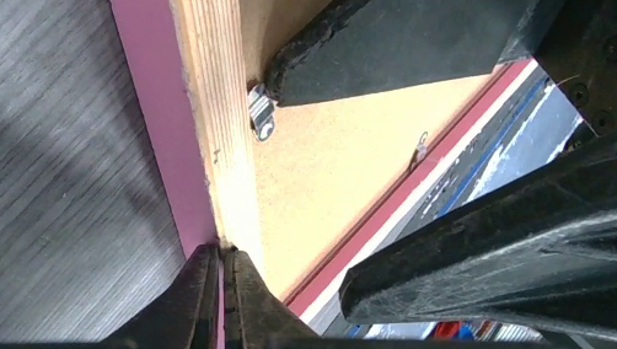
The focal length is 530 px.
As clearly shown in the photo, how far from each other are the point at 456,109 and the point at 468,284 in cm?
22.4

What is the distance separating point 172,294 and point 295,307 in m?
0.145

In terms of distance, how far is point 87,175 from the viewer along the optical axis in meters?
0.115

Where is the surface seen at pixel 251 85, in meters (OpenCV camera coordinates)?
(-0.015, -0.023, 0.135)

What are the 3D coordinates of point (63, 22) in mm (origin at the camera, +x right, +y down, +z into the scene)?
(-45, -28, 92)

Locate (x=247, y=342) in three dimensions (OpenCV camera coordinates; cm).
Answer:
(-0.9, 2.5, 7.8)

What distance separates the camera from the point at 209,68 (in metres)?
0.102

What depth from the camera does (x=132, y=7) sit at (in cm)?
9.4

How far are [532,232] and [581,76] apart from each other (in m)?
0.081

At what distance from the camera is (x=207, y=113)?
0.351 ft

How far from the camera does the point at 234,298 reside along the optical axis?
0.332 feet

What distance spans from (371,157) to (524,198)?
0.150 metres

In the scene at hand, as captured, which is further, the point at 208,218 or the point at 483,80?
the point at 483,80

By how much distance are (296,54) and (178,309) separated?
6.7 centimetres

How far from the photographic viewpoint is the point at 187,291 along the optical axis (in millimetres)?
102

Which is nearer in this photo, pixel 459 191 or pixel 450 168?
pixel 450 168

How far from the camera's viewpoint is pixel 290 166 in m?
0.178

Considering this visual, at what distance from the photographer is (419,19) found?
5.23 inches

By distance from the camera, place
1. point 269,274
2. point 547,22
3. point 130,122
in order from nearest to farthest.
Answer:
point 130,122 → point 547,22 → point 269,274

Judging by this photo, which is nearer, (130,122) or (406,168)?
(130,122)

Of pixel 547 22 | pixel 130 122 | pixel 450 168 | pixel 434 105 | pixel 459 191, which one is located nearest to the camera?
pixel 130 122

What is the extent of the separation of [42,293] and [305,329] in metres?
0.073

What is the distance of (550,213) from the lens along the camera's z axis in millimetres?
84
